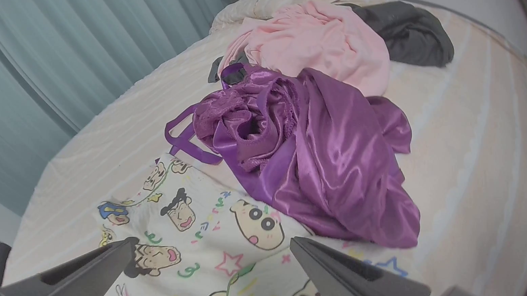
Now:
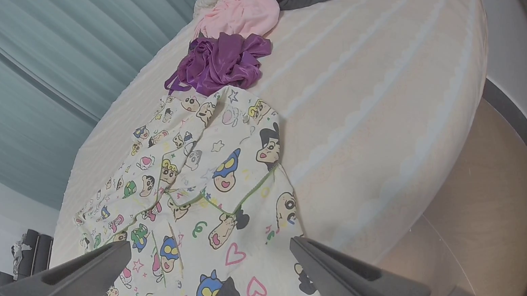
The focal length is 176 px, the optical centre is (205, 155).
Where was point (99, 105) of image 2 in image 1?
[83, 114]
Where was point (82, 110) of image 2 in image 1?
[63, 117]
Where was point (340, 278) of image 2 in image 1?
on the gripper
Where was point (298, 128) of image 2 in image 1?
out of view
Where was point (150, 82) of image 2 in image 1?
[145, 110]
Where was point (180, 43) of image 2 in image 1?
[193, 62]
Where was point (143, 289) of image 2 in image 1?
out of view
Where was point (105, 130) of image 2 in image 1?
[78, 157]
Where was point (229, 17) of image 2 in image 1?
[320, 44]
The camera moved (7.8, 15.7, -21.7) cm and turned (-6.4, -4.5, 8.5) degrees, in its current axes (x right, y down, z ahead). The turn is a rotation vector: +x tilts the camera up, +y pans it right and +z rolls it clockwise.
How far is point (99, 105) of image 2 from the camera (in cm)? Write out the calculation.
Match in image 1: (83, 114)
Lens distortion: too large to triangulate
Estimated depth ≈ 145.8 cm
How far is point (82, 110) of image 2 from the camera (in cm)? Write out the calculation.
Match in image 1: (63, 117)
Lens distortion: too large to triangulate
Estimated depth ≈ 142.2 cm
